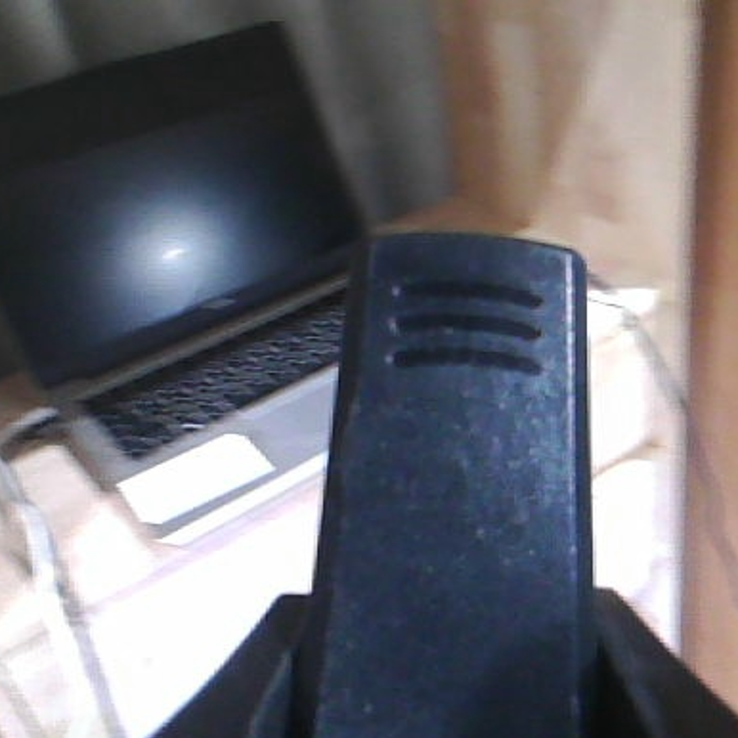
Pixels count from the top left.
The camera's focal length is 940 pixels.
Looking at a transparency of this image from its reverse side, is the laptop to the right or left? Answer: Right.
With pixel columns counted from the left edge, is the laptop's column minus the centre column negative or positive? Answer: Negative.
